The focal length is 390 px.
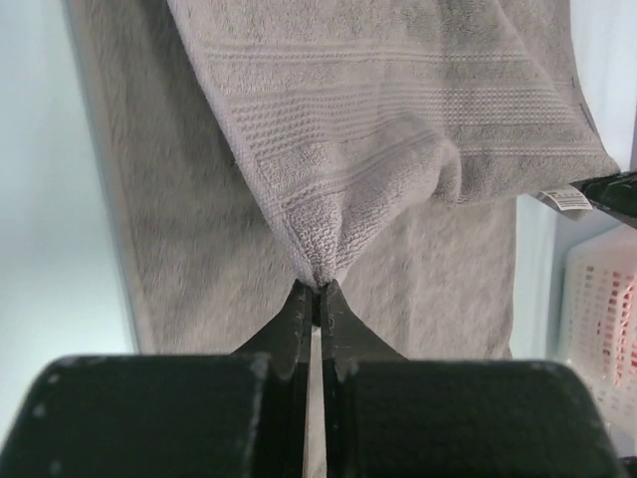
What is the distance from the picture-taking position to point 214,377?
33 millimetres

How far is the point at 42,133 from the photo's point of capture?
14.4cm

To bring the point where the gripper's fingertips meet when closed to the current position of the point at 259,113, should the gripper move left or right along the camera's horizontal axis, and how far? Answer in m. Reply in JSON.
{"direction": "left", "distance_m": 0.025}

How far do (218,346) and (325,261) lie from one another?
0.311ft

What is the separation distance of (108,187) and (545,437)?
0.172 m

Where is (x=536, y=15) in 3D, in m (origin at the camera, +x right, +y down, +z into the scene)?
(0.172, -0.181, 0.309)

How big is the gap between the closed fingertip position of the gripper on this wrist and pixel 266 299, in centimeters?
7.3

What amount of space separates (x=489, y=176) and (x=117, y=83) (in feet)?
0.745

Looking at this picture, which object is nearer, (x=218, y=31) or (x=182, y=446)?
(x=182, y=446)

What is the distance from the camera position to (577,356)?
48.3 cm

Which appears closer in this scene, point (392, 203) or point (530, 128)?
point (392, 203)

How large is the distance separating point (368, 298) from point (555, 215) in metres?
0.320

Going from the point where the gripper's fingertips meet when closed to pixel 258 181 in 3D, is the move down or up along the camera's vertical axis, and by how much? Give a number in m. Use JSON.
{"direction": "up", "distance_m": 0.040}

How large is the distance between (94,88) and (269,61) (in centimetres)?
7.4

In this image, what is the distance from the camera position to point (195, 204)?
0.183 meters

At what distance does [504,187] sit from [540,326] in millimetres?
284

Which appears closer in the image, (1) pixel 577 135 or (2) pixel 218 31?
(2) pixel 218 31

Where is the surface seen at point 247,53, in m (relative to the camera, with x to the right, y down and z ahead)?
(-0.033, -0.083, 0.171)

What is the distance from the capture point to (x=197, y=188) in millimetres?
183

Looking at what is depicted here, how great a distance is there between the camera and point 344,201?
16.8 cm

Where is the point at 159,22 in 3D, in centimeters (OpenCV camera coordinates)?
(-6.9, -9.2, 16.2)

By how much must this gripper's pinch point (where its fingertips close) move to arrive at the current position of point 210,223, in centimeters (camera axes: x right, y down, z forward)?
(-5.3, -2.6, 4.0)

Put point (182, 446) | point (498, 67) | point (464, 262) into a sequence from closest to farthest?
point (182, 446), point (498, 67), point (464, 262)

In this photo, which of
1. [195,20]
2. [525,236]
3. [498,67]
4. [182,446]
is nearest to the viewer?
[182,446]

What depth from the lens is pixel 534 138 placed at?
0.273 m

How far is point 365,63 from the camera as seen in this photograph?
0.726 ft

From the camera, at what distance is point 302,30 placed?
192 millimetres
